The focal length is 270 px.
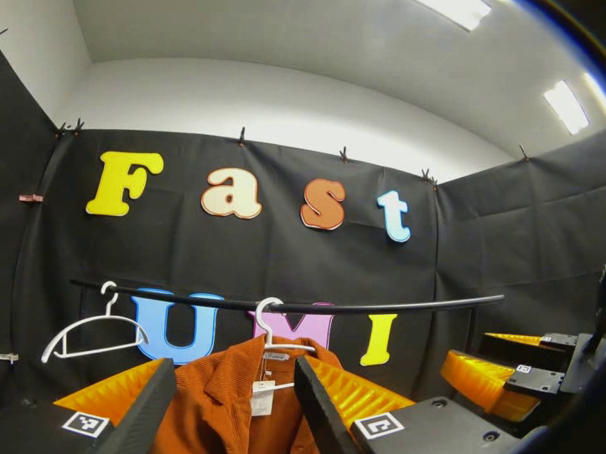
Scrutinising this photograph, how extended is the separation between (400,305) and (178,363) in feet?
2.259

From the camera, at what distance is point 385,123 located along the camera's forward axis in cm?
188.3

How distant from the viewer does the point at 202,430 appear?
266 millimetres

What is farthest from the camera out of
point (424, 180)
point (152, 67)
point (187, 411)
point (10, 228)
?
point (152, 67)

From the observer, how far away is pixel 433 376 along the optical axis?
2.821 ft

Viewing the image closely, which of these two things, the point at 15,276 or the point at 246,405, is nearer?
the point at 246,405

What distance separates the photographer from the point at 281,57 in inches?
71.47

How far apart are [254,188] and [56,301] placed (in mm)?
908

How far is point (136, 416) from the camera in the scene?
6.7 cm

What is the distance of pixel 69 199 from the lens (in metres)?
0.733

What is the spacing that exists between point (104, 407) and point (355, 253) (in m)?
1.029

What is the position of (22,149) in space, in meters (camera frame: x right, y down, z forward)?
(-1.018, -0.371, 0.543)

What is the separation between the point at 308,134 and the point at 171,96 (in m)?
1.016

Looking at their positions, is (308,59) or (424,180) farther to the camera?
(308,59)

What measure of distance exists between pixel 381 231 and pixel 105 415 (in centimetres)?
114.1

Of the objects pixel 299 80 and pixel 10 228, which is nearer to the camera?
pixel 10 228

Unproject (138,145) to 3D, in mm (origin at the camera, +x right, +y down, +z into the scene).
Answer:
(-656, -402, 911)

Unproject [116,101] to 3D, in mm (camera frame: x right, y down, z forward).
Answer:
(-1259, -1077, 1390)

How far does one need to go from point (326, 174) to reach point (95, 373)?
1.269 meters

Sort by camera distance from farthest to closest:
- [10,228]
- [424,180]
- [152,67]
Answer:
[152,67]
[424,180]
[10,228]

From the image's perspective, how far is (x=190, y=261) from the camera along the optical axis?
2.728 feet

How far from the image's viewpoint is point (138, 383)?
0.315ft

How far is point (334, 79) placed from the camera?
199.3cm
